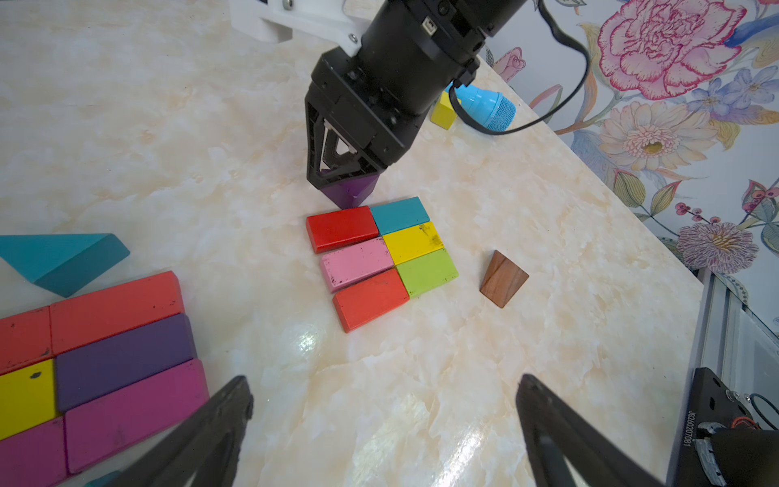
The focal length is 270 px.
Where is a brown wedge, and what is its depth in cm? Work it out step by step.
Pixel: (504, 279)
Opposite edges: (485, 296), (513, 262)
Size in the image = √((513 − 485)² + (296 − 262)²) = 44 px
Actual size ≈ 4.3 cm
Depth = focal length × actual size ÷ size in the image = 270 × 4.3 ÷ 44 = 26.4 cm
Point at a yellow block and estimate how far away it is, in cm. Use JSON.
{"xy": [443, 112], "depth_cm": 36.9}
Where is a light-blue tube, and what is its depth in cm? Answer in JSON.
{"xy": [485, 106], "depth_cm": 37.9}
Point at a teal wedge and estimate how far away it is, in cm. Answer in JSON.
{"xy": [63, 258], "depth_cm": 16.0}
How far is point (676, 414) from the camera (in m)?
0.297
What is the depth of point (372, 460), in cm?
19.1
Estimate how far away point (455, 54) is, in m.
0.139
